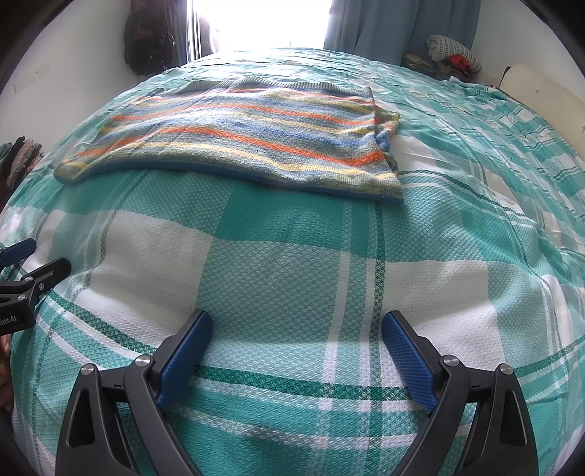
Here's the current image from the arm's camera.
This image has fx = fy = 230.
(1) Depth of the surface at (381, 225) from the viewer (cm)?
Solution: It's about 12.6 cm away.
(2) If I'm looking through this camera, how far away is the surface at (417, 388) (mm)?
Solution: Around 65 mm.
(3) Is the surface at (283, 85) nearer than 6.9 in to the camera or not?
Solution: No.
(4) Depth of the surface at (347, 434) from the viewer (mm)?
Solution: Approximately 63 mm.
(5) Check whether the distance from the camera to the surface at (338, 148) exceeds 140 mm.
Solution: Yes.
